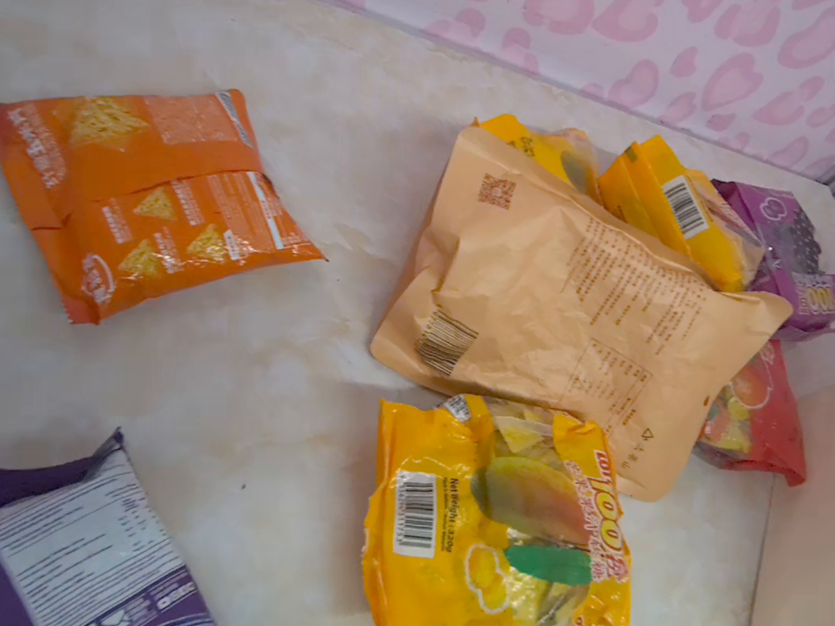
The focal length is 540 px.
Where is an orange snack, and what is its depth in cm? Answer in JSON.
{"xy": [143, 190], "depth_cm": 30.0}
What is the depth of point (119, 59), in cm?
36.0
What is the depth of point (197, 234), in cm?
30.6
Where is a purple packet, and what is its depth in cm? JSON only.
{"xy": [770, 210], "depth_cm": 53.8}
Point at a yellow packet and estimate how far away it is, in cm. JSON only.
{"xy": [566, 153], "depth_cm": 39.9}
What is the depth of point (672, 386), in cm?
37.9
